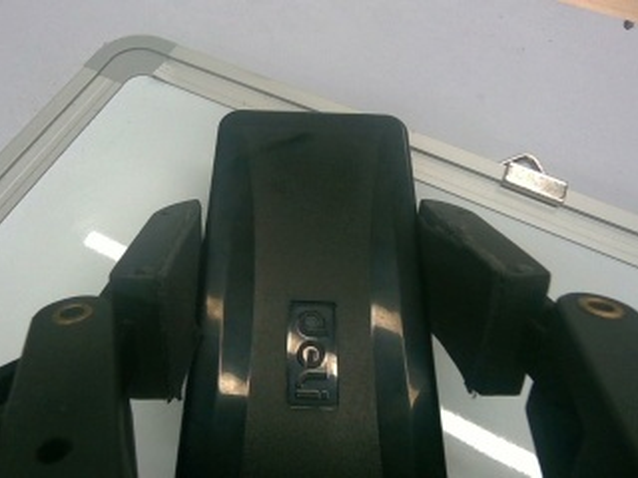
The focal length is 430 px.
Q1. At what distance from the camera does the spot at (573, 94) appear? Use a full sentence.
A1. From the look of it, the spot at (573, 94) is 0.178 m from the camera.

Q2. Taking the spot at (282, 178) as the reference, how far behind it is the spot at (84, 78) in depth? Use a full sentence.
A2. How much farther the spot at (84, 78) is than the spot at (282, 178) from the camera: 0.051 m.

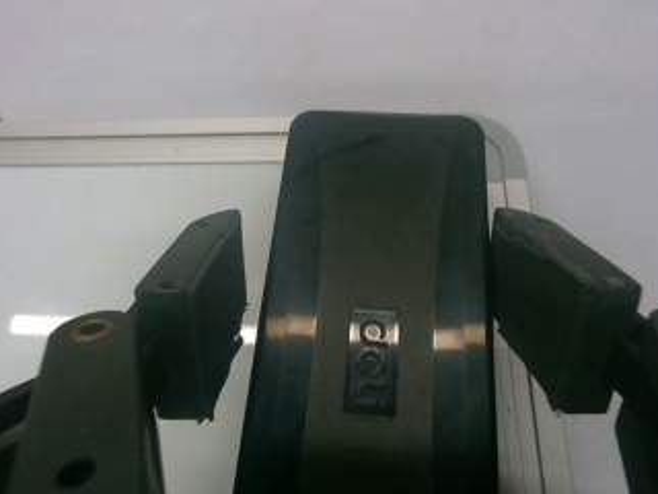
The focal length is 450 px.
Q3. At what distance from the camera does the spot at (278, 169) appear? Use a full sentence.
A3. From the look of it, the spot at (278, 169) is 0.149 m from the camera.

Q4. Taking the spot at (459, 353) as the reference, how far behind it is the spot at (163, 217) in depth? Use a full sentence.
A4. How much farther the spot at (163, 217) is than the spot at (459, 353) from the camera: 0.065 m.

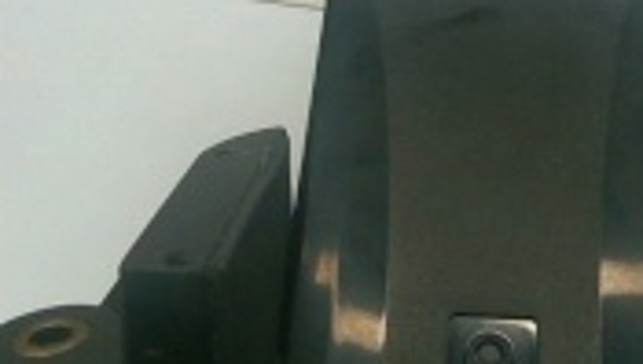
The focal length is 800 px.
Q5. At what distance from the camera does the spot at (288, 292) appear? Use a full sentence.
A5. From the look of it, the spot at (288, 292) is 0.090 m from the camera.

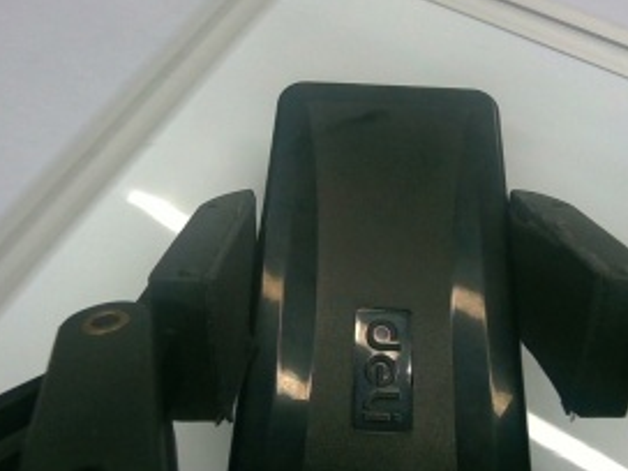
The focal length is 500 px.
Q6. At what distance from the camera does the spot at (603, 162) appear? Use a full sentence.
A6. From the look of it, the spot at (603, 162) is 0.133 m from the camera.

